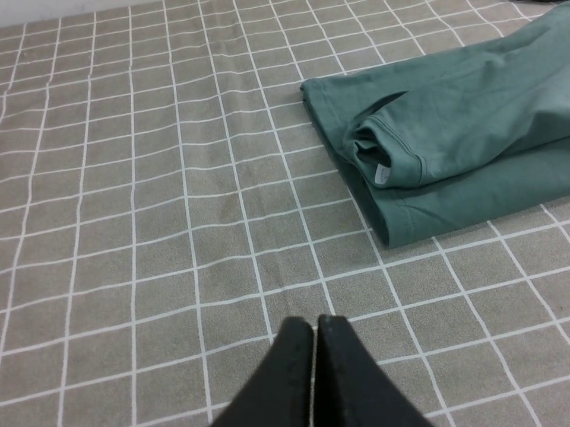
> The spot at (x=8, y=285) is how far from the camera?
around 43.0 cm
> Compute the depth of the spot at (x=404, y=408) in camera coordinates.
around 7.9 cm
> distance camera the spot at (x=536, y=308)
around 36.6 cm
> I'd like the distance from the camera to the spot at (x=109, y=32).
around 71.5 cm
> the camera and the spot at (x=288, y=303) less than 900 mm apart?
yes
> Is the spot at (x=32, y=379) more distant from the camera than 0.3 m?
yes
